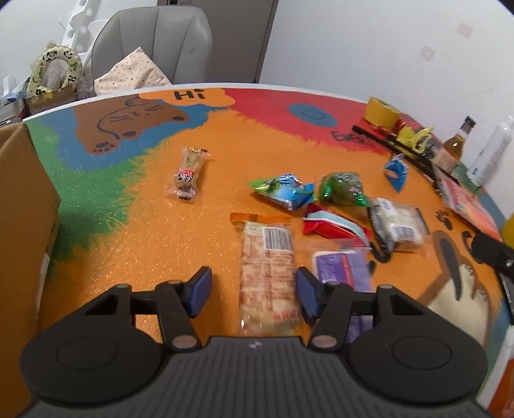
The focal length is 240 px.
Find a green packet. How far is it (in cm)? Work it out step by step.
Pixel: (341, 189)
Edge pixels: (344, 206), (345, 172)
Span in pixels = √((345 − 344)² + (206 − 172)²) = 34 px
Physical span ≈ 3.4 cm
Distance from the camera = focal length × physical span ÷ span in pixels = 240 × 3.4 ÷ 34 = 24.0 cm
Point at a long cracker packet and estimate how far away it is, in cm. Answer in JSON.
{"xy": [268, 304], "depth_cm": 14.0}
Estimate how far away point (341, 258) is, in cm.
16.6
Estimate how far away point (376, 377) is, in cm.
4.2
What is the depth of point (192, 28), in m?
0.671
